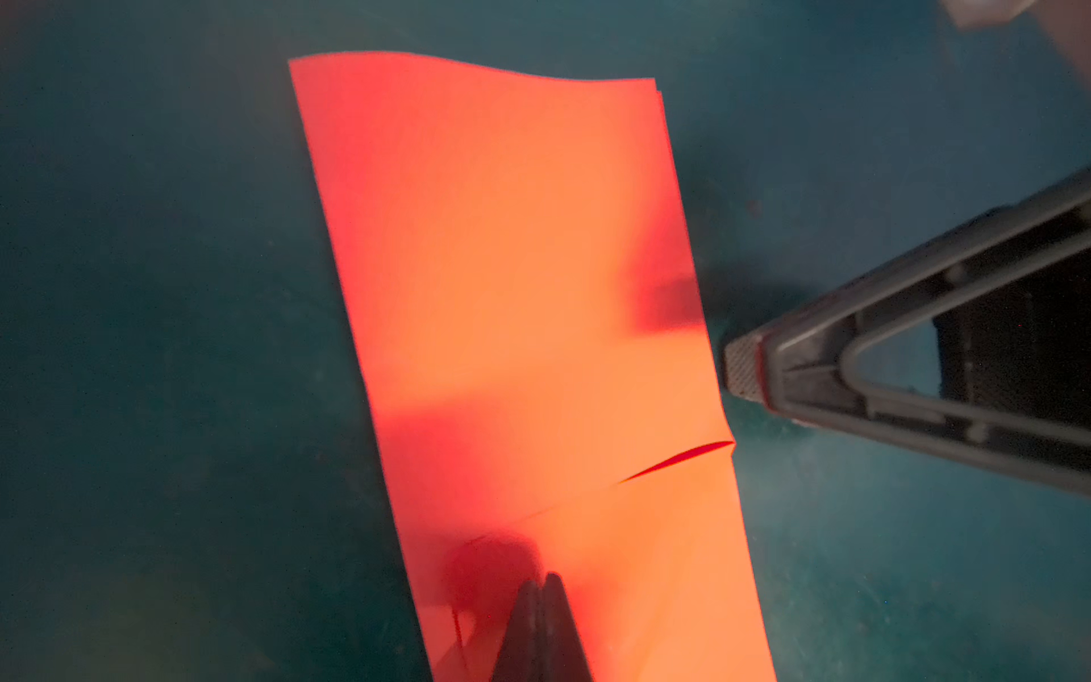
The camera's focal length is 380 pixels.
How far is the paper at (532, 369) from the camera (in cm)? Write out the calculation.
Actual size ≈ 9.5 cm
Edges: (371, 403), (706, 333)
Size in the image = √((706 - 371)² + (403 - 333)²) = 342 px
Distance from the camera = focal length × actual size / size in the image = 380 × 9.5 / 342 = 10.6 cm
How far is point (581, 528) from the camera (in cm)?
10.0
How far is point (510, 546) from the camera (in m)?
0.094
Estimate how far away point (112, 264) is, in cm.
7.3
